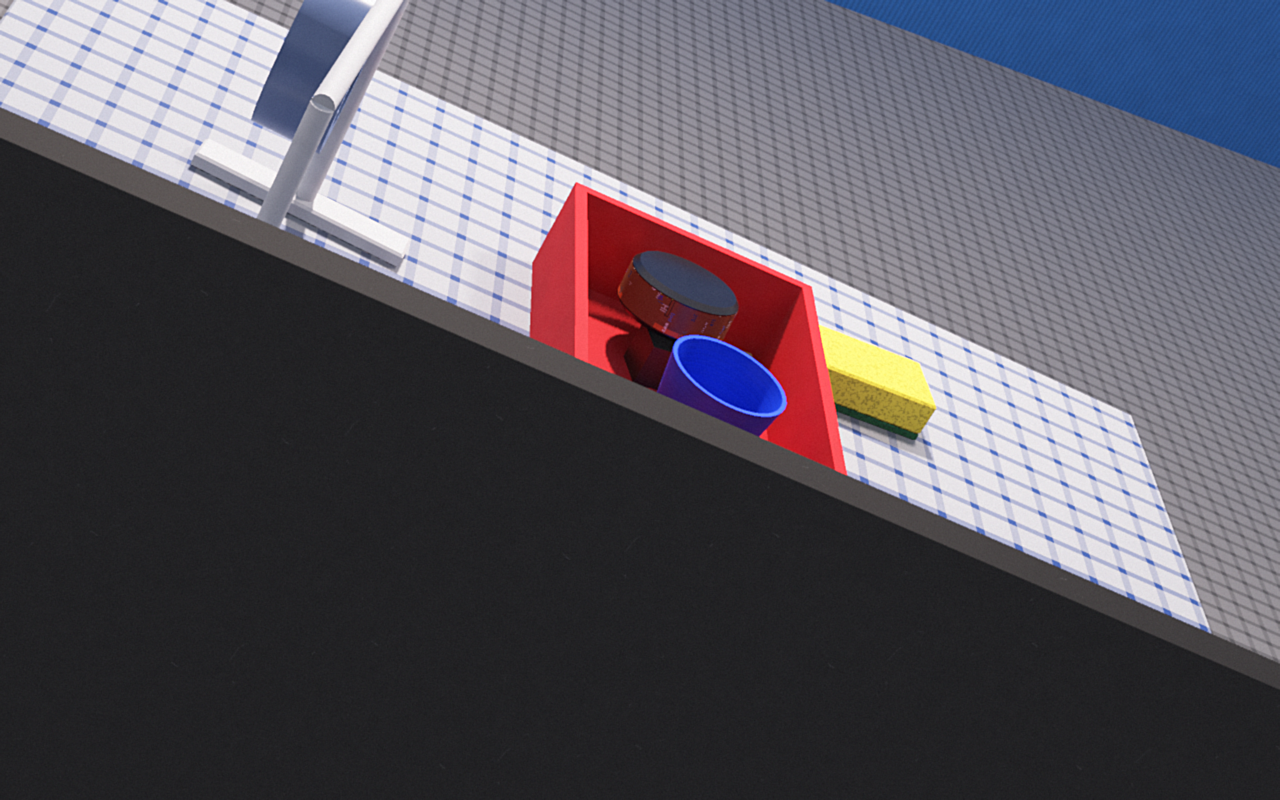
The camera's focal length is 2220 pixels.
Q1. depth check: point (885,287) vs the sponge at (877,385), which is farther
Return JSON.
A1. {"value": "point (885,287)"}

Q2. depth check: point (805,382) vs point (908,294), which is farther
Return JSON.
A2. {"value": "point (908,294)"}

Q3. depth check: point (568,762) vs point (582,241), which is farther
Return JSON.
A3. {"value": "point (582,241)"}

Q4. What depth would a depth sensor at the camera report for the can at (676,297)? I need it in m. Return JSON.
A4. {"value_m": 1.57}

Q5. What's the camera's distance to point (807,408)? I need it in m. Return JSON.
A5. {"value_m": 1.56}

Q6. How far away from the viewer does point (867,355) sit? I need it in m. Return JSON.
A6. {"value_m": 1.74}

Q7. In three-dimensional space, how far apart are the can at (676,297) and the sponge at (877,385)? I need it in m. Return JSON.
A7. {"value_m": 0.21}

